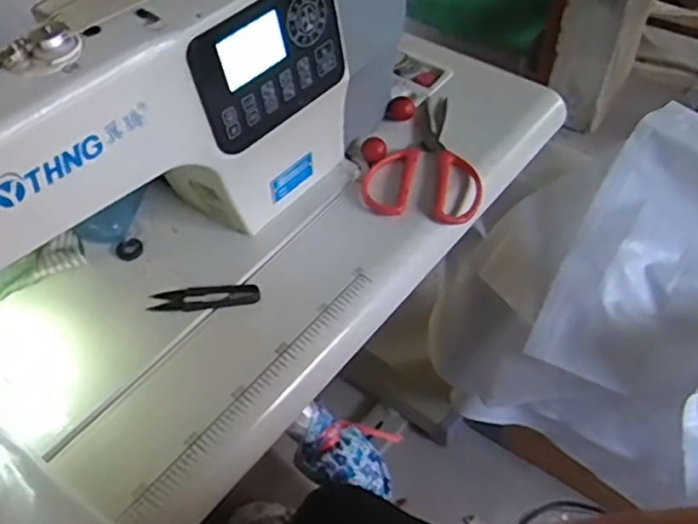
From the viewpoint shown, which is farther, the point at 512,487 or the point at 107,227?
the point at 512,487

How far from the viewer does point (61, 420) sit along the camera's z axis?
521 mm

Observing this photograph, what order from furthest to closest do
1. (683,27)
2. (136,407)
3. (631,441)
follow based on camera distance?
(683,27), (631,441), (136,407)

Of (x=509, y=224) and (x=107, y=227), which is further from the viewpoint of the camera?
(x=509, y=224)

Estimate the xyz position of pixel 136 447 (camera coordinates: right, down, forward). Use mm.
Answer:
(-163, 142, 511)

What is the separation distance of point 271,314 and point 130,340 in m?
0.12

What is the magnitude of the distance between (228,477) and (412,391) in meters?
0.82

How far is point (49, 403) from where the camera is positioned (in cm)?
53.0

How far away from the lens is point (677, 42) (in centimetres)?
183.1

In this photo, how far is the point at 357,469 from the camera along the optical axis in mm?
748

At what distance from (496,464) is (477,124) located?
27.15 inches

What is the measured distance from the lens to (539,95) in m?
0.76

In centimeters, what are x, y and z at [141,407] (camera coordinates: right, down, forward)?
(-16.5, 11.6, 53.1)

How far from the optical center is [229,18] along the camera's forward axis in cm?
49.4

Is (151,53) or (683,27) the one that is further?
(683,27)

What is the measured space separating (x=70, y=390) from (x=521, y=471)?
92.4cm

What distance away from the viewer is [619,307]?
79.1cm

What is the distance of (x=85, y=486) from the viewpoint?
0.49 metres

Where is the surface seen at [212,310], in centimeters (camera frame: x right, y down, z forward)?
(-12.1, 4.2, 58.7)

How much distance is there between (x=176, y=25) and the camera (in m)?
0.47

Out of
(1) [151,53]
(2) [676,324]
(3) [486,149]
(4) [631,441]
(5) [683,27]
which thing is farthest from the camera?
(5) [683,27]

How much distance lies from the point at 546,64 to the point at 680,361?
1270mm

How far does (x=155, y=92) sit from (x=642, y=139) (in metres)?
0.60
